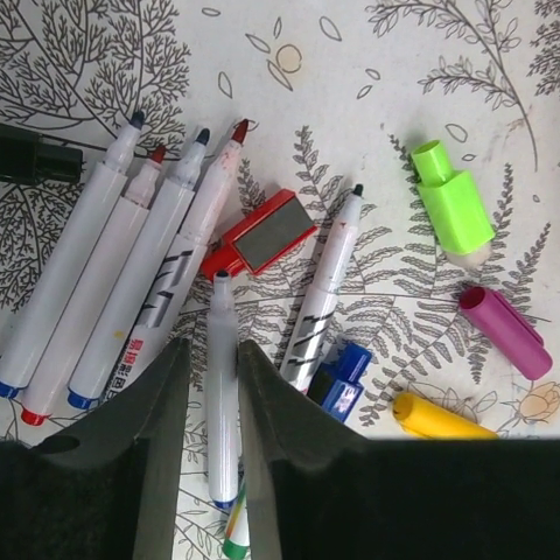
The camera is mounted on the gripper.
With a dark bar growing down from the image's top, would the red cap at pixel <32, 419> stay uncovered longer than the neon green cap at pixel <447, 189>?

Yes.

If the image were flipped vertically, which would be further left, the yellow cap at pixel <427, 420> or the blue cap at pixel <4, 390>?

The blue cap.

To reach the blue cap at pixel <4, 390> starting at the yellow cap at pixel <427, 420>, which would be the wrong way to move in the image, right or left?

Right.

Wedging a spacer between the neon green cap at pixel <447, 189> and the red cap at pixel <32, 419>, should it be placed just right or left of the neon green cap at pixel <447, 189> in the image?

Left.

After turning the picture upside down, would the neon green cap at pixel <447, 189> end up nearer the top edge than the blue cap at pixel <4, 390>?

No.

